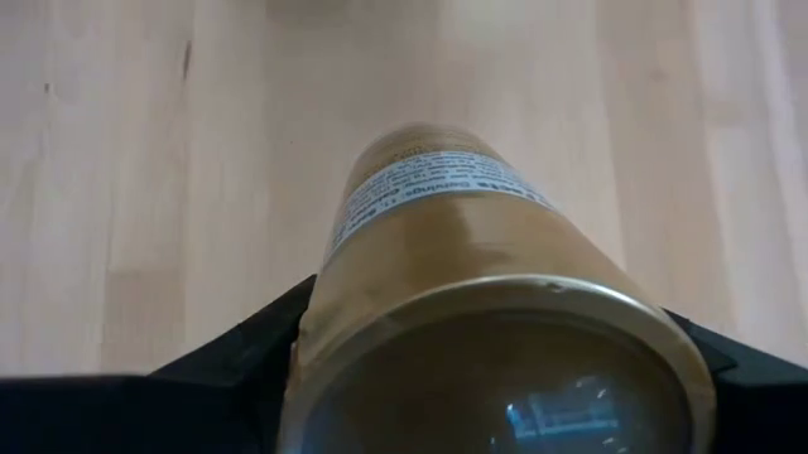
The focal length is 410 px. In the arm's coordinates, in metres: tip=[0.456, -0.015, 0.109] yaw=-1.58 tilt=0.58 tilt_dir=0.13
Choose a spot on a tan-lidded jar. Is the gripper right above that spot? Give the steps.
Tan-lidded jar: pixel (486, 344)
Going straight down, the gripper lands at: (443, 300)
Error right in the image: about 0.006 m
Error up in the image: about -0.009 m
Image right, in the arm's axes = (cos(yaw), sin(yaw)) = (cos(-1.58), sin(-1.58)) = (-0.009, -1.000)
Image up, in the arm's axes = (-sin(yaw), cos(yaw)) = (1.000, -0.009)
Move = error right * image right + error up * image up = 0.006 * (-0.009, -1.000) + (-0.009) * (1.000, -0.009) = (-0.009, -0.006) m
New position = tip + move = (0.456, -0.015) + (-0.009, -0.006) = (0.447, -0.021) m
Length of the move = sqrt((-0.009)^2 + (-0.006)^2) = 0.011 m
Lined up (within 0.02 m)? 0.011 < 0.02, so yes
